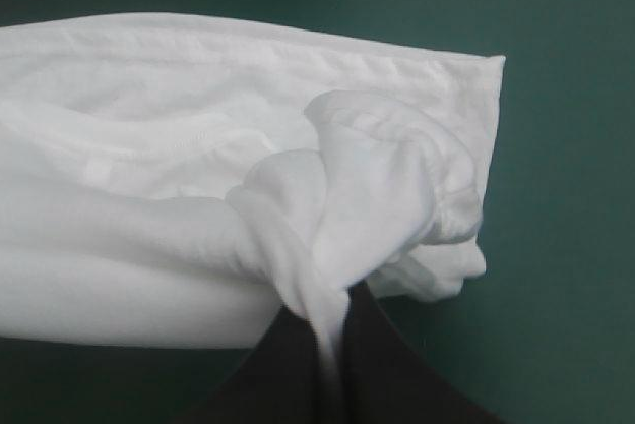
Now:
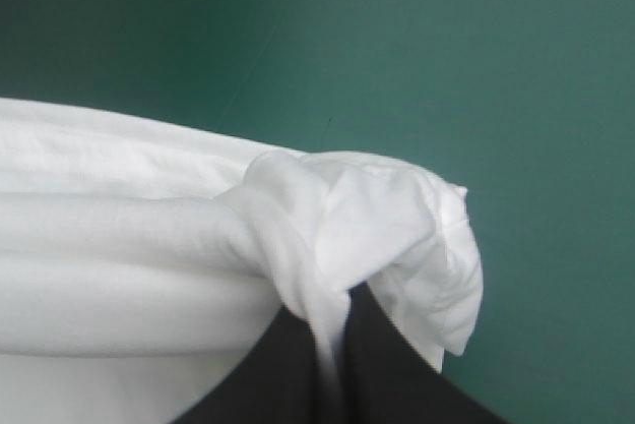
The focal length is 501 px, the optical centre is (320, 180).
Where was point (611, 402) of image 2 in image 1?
[617, 214]
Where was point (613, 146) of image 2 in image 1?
[618, 35]
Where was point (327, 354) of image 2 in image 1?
moved
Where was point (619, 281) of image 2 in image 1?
[623, 129]
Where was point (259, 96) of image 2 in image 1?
[352, 11]
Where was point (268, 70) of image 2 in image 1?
out of view
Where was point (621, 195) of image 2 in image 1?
[625, 69]
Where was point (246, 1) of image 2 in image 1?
out of view
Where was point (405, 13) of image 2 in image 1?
out of view
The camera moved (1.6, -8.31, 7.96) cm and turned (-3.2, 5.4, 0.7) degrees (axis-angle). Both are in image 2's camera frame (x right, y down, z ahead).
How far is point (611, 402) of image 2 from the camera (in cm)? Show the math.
Same point in image 1: (617, 214)
Lens distortion: small
With the camera's turn undone = (617, 214) rotated by (3.2, -5.4, -0.7) degrees = (556, 182)
Shift in y = 182 - 402 = -220 px
Pixels from centre = 182 - 180 = 2 px
Depth = (focal length * move down - pixels from centre * move ahead) / shift = (501 * (-8.31) - 2 * 7.96) / (-220) = (-4163.31 - 15.92) / (-220) = -4179.23 / (-220) = 19.0 cm
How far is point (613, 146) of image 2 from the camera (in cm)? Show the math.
Same point in image 1: (618, 35)
Lens distortion: small
With the camera's turn undone = (618, 35) rotated by (3.2, -5.4, -0.7) degrees = (560, 9)
Shift in y = 9 - 146 = -137 px
Pixels from centre = 9 - 180 = -171 px
Depth = (focal length * move down - pixels from centre * move ahead) / shift = (501 * (-8.31) - (-171) * 7.96) / (-137) = (-4163.31 - (-1361.16)) / (-137) = -2802.15 / (-137) = 20.5 cm
